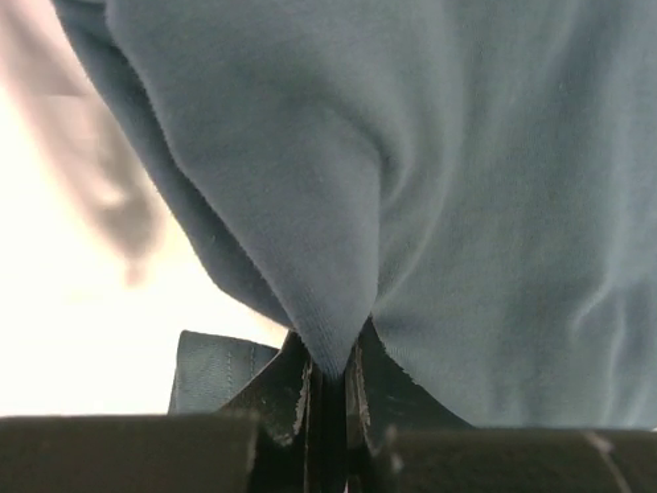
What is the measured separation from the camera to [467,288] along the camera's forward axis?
17.3cm

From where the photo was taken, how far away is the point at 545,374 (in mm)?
193

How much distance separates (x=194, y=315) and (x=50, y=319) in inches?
2.74

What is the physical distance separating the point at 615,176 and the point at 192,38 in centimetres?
14.6

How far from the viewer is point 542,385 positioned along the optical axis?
19.3 cm

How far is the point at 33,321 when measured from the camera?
249 millimetres

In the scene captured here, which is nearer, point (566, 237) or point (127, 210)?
point (566, 237)

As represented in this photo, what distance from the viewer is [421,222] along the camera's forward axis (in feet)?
0.506

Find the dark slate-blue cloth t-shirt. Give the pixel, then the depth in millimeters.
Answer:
(509, 200), 172 millimeters

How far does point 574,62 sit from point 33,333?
0.847 feet

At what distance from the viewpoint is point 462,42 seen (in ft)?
0.489

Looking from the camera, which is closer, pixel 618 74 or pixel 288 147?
pixel 288 147

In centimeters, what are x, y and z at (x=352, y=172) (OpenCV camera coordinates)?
(0.6, -1.7, 12.2)

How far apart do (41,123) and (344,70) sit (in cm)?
12.1

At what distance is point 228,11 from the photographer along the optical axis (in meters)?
0.110

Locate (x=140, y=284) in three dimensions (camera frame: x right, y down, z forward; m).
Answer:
(-0.086, 0.018, 0.239)

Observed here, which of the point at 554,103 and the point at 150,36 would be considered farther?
the point at 554,103

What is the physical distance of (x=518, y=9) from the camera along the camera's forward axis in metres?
0.153
